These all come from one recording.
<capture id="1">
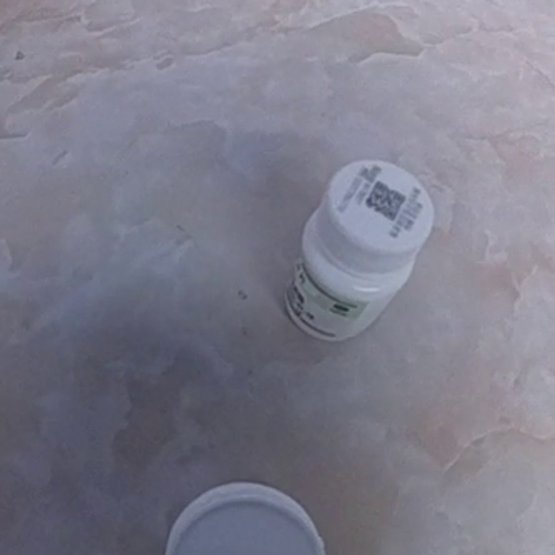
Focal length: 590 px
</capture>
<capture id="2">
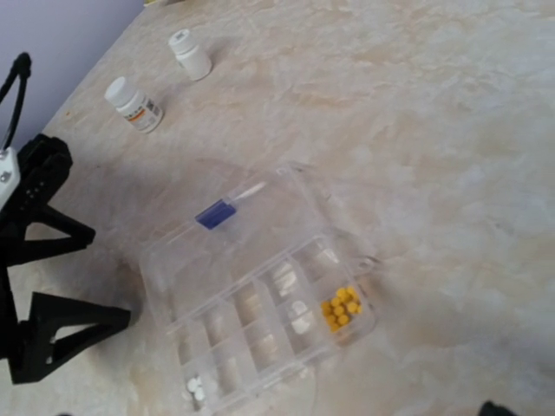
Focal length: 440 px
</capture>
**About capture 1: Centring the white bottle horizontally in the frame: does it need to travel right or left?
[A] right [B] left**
[B] left

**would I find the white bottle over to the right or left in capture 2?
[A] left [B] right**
[A] left

